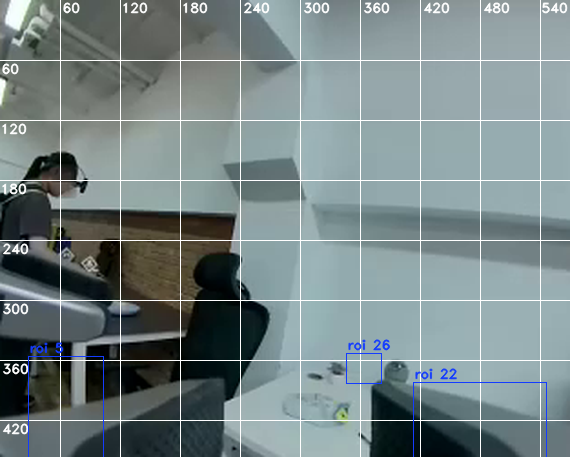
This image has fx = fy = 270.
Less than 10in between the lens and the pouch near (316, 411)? No
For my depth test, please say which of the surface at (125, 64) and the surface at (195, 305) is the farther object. The surface at (125, 64)
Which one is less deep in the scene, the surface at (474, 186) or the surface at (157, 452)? The surface at (157, 452)
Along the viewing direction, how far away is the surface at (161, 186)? 77.8in
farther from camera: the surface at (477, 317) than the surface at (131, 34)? No
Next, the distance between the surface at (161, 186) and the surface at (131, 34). 69.1in
